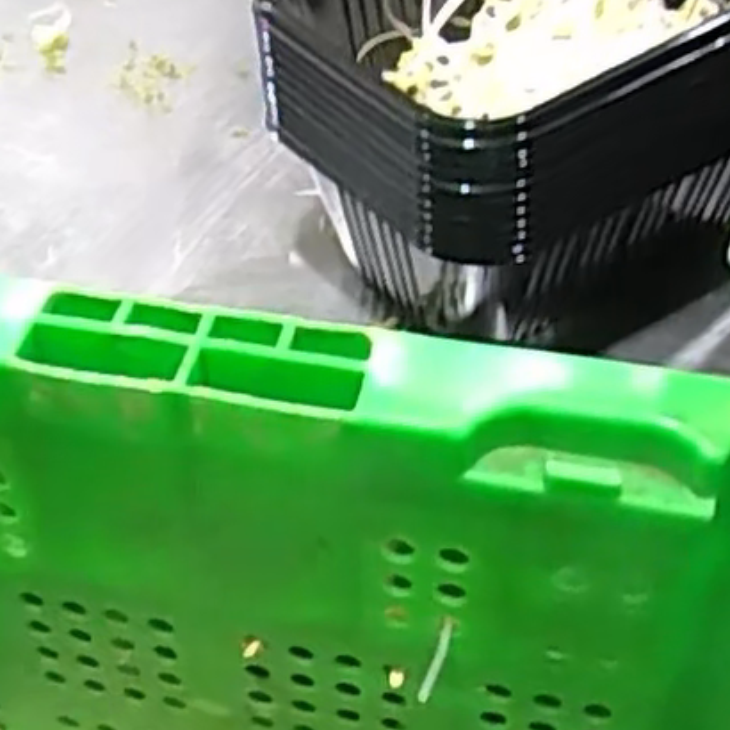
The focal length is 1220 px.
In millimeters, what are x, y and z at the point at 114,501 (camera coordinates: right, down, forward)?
(-70, 38, 337)

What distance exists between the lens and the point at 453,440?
0.297m

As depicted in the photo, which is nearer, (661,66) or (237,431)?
(237,431)

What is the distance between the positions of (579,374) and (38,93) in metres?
0.344

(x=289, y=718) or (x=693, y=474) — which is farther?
(x=289, y=718)

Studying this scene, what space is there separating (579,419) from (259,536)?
0.094 meters

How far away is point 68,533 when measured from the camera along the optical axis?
354 mm

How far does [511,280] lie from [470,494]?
0.396 feet

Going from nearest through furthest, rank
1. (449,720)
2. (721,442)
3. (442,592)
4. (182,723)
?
(721,442), (442,592), (449,720), (182,723)

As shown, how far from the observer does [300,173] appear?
0.484m

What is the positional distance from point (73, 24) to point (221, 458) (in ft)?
1.153

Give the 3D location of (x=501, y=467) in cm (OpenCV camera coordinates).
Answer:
(3.3, 2.5, 30.4)

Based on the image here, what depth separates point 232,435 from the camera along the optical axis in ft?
1.008

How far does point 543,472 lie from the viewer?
0.971 ft

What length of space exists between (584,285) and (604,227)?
20 millimetres

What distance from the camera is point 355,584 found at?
0.340 m

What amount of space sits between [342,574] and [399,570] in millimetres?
17

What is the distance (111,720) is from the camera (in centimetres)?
42.4

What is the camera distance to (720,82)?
0.367m

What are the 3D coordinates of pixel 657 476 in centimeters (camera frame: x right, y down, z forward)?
(7.0, 2.7, 29.6)

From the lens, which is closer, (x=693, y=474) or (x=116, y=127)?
(x=693, y=474)

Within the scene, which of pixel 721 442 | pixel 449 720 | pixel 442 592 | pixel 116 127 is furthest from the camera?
pixel 116 127

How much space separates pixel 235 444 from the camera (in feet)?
1.015
